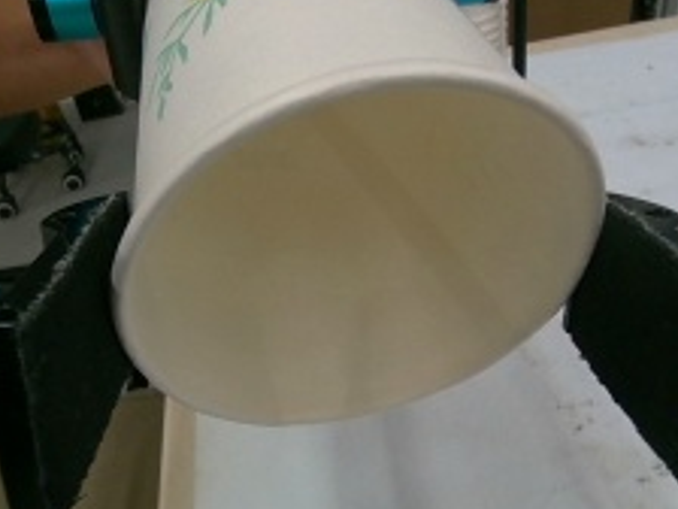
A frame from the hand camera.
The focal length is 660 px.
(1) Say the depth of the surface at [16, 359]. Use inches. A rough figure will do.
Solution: About 3 in.
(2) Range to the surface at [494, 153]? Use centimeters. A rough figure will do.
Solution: 8 cm.
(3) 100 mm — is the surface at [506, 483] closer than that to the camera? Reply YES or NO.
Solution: NO
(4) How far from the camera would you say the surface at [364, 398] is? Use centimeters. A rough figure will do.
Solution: About 12 cm from the camera.
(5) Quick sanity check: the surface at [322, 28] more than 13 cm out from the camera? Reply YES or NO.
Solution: NO
